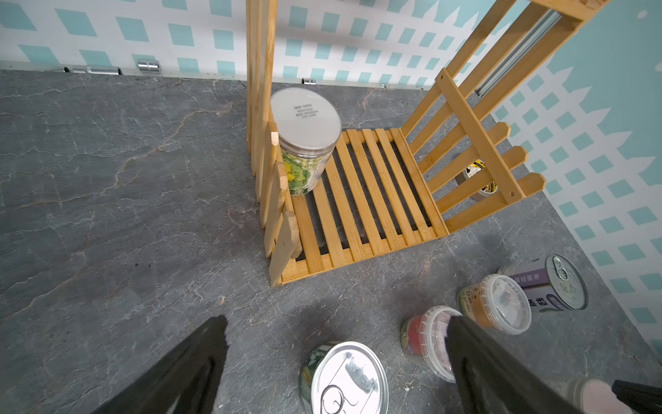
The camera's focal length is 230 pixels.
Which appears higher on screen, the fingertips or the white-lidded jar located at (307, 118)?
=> The white-lidded jar located at (307, 118).
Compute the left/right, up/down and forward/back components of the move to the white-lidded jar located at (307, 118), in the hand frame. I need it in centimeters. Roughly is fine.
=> Left by 3 centimeters / up by 5 centimeters / forward by 20 centimeters.
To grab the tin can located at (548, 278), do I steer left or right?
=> Right.
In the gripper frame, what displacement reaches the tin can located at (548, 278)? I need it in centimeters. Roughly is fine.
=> Right by 30 centimeters / down by 15 centimeters / forward by 18 centimeters.
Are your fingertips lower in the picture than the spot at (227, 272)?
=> Yes.
